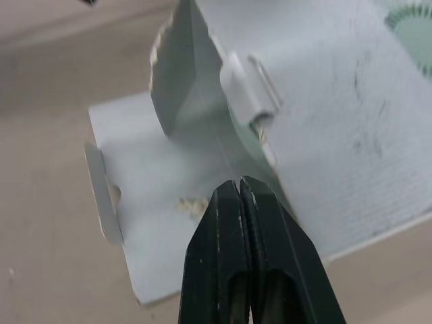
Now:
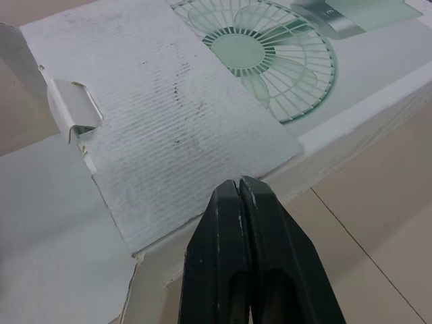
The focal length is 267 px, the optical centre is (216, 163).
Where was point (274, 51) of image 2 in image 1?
out of view
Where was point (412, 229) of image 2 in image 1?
out of view
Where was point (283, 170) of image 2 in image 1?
out of view
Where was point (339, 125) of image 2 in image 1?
out of view
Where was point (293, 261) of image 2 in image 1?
on the gripper
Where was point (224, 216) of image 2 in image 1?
on the gripper
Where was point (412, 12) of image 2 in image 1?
out of view
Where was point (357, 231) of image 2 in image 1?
out of view
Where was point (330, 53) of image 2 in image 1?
out of view
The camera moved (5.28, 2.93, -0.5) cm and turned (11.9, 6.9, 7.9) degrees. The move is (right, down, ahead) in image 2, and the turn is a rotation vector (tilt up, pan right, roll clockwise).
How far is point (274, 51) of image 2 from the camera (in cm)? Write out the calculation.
In image 1: out of view, so can't triangulate
Depth ≈ 14.8 cm
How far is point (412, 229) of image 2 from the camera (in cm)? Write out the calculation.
In image 1: out of view, so can't triangulate
Depth ≈ 20.5 cm
